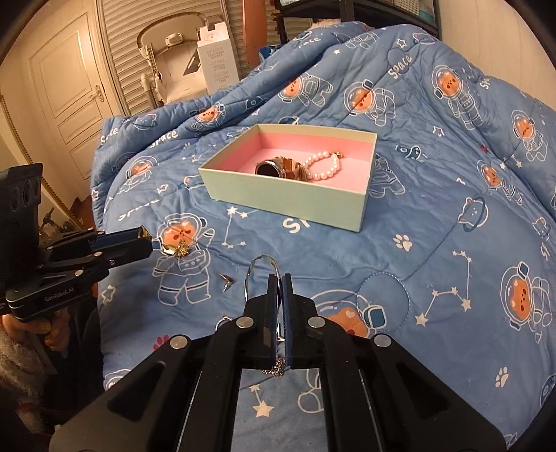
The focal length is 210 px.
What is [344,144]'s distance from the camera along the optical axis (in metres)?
0.29

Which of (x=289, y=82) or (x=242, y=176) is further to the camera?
(x=289, y=82)

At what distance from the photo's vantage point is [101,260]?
0.12 m

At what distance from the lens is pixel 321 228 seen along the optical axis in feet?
0.72

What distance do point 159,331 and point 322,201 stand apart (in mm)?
193

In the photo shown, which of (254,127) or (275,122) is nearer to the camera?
(254,127)

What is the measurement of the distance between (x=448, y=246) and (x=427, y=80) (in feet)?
1.10

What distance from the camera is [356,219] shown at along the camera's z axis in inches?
7.71

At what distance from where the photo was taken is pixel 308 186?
0.19 metres

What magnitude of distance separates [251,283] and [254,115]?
0.39m

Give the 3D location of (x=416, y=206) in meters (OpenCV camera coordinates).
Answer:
(0.168, -0.022, 0.220)

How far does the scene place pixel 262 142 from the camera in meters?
0.36

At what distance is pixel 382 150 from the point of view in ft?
1.03

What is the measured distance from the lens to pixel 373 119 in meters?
0.34

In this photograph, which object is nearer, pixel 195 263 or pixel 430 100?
pixel 195 263

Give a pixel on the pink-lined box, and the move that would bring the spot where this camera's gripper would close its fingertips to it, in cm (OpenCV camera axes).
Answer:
(288,194), offset (1.0, -6.6, 8.5)

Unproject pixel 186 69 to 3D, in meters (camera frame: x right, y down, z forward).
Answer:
(-0.320, -0.544, 0.557)

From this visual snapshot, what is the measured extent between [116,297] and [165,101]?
51.59 inches
